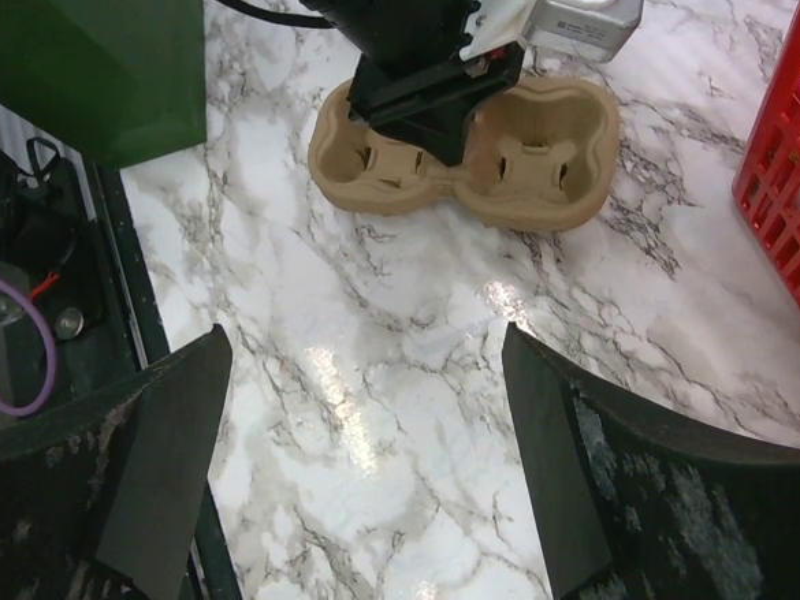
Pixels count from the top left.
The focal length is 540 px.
> Along the gripper's pointing direction, how far is the fingertip plane from the red basket seen at [776, 189]? In centimeters, please.
15.0 centimetres
> Is the red basket seen at [776, 189] right of the gripper or left of it?
Right
